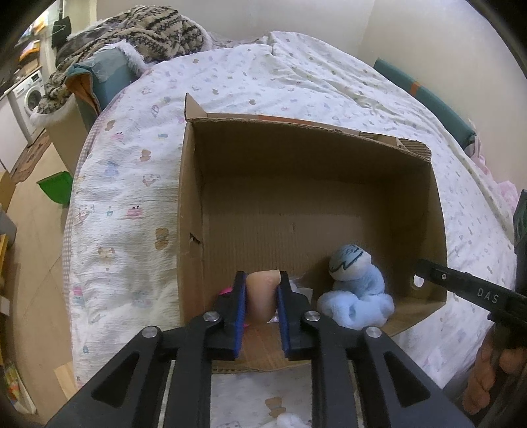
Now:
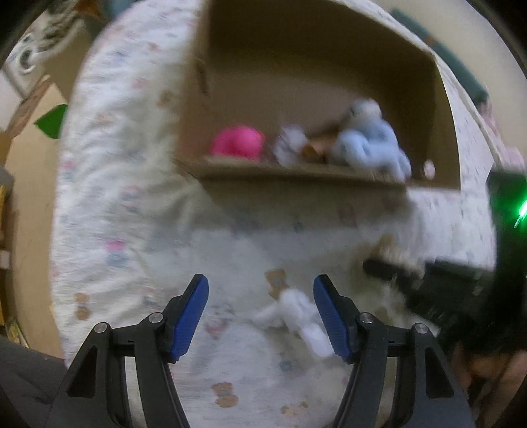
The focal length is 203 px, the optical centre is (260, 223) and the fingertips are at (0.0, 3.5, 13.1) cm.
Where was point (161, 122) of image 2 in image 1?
[161, 266]
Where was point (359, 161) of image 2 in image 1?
[344, 328]
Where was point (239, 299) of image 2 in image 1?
[245, 419]
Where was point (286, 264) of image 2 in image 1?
[283, 393]
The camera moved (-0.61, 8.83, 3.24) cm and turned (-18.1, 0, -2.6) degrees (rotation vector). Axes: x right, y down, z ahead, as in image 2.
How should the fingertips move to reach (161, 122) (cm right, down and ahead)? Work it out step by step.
Match in image 1: (161, 266)
Lens distortion: too large to triangulate
Depth by eye ~ 18.5 cm
Right of the camera ~ -11.0 cm
Down from the camera ~ -11.2 cm
Offset = (right, down, depth) - fingertips = (-11.0, -11.2, 18.5) - (0.0, 3.5, 13.1) = (-11.0, -14.7, 5.4) cm
Between the fingers? no
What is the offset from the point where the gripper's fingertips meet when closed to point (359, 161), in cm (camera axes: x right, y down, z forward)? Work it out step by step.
Match in image 1: (344, 328)
Lens distortion: too large to triangulate
Depth by eye ~ 13.3 cm
Right of the camera ~ 7.3 cm
Down from the camera ~ -4.7 cm
Offset = (right, down, depth) - fingertips = (7.3, -4.7, 13.3) - (0.0, 3.5, 13.1) = (7.3, -8.2, 0.2) cm
Between the fingers? no
